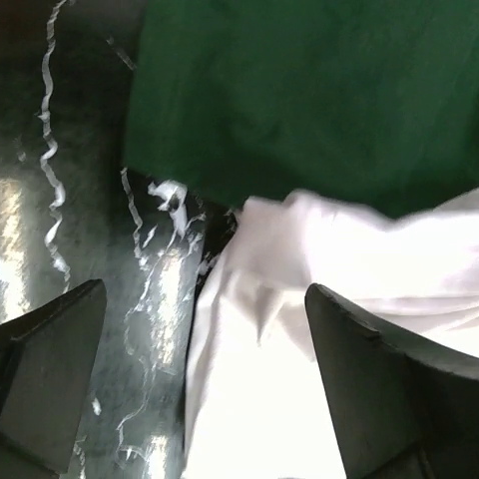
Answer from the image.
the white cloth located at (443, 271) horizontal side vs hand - Right.
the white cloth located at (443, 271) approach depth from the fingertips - 3 cm.
